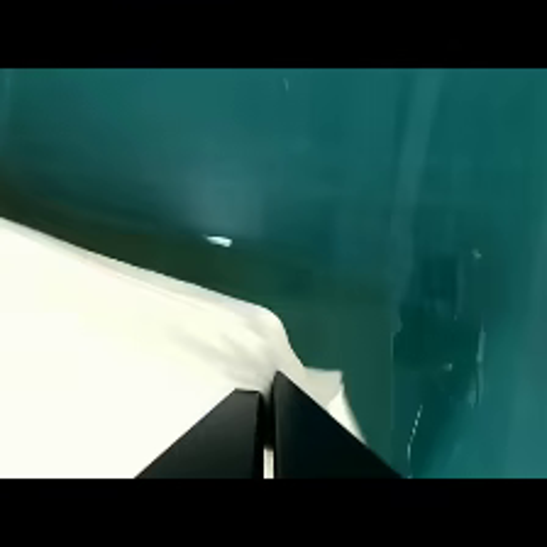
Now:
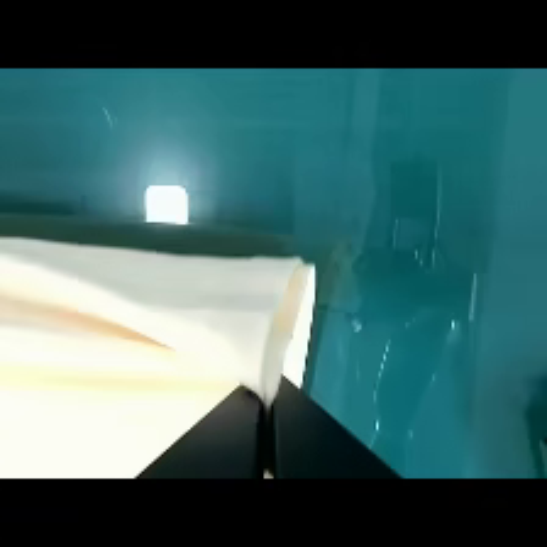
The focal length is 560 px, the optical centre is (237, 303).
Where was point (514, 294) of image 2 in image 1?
out of view
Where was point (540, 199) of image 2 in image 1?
out of view
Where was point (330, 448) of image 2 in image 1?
on the gripper
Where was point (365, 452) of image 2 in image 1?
on the gripper
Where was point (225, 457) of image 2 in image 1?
on the gripper
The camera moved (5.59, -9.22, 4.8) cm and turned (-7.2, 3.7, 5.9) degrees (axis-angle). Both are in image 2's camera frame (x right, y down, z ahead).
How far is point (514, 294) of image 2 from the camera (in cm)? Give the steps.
Same point in image 1: out of view, so can't triangulate
Estimated depth ≈ 25.8 cm
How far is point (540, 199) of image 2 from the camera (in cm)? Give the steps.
Same point in image 1: out of view, so can't triangulate
Estimated depth ≈ 24.8 cm
